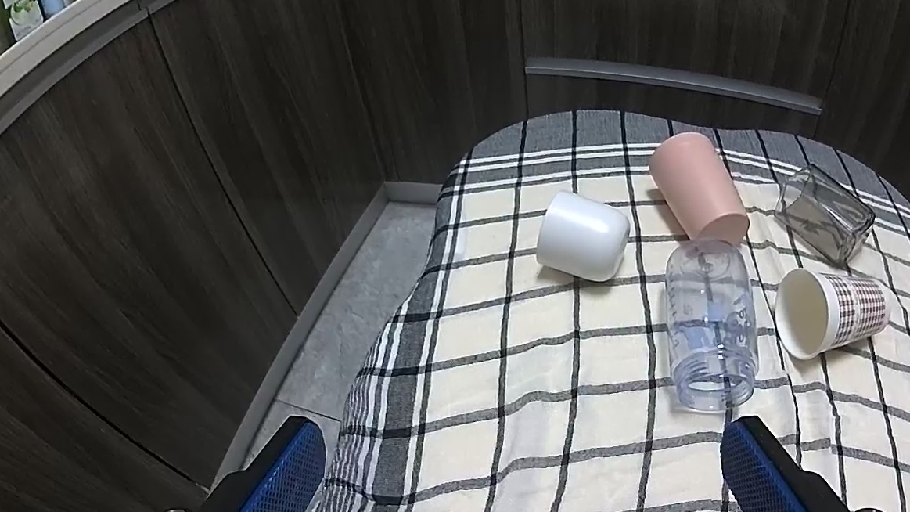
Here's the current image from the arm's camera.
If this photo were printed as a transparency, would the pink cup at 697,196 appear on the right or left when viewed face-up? right
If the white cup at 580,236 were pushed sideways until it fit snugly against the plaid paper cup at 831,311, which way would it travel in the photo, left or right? right
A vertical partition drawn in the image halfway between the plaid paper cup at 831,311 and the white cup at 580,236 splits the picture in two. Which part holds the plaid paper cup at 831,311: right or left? right
